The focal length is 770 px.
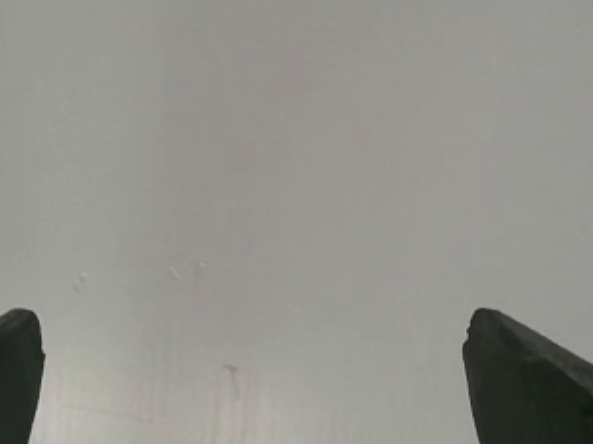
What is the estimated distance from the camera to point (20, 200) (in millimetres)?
296

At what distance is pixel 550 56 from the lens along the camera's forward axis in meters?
0.303

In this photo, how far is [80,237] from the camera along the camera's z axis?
0.301 m

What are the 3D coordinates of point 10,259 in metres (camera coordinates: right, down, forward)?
(-0.113, 0.015, 0.301)

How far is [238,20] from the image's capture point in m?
0.288

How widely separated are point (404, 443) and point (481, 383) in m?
0.207

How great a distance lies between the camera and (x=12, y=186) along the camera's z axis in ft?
0.965

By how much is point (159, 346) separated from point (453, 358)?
124mm

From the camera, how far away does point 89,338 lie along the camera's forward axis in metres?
0.311

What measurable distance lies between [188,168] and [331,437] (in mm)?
131

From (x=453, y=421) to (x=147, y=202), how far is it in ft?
0.530

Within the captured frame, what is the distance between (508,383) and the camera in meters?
0.125

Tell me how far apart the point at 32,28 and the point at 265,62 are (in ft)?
0.286

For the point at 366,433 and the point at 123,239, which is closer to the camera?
the point at 123,239

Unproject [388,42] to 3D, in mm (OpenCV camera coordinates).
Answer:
(35, -68, 296)

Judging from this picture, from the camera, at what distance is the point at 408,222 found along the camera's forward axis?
313mm

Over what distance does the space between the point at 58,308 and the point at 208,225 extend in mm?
70

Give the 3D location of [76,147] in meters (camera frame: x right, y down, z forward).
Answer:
(-0.085, -0.029, 0.293)

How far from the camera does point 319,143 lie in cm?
30.2

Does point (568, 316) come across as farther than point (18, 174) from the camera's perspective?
Yes

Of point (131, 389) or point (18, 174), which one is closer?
point (18, 174)
